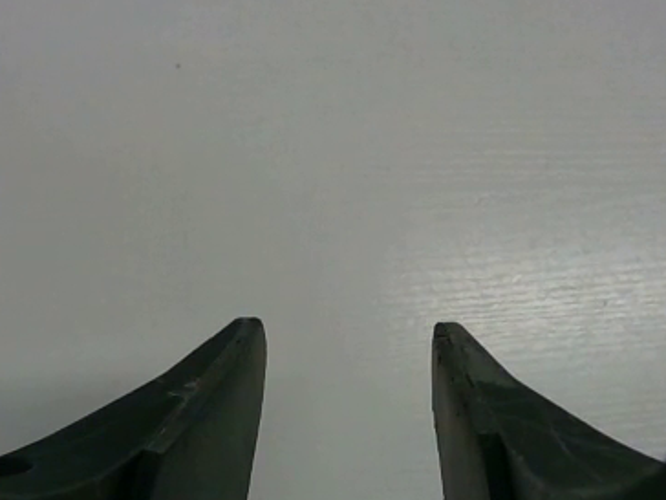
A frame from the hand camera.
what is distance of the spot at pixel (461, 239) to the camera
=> Maybe 309mm.
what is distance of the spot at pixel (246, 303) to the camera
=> Maybe 302mm.
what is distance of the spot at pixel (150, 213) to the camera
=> Maybe 307mm.
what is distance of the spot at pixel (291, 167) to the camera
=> Maybe 312mm.
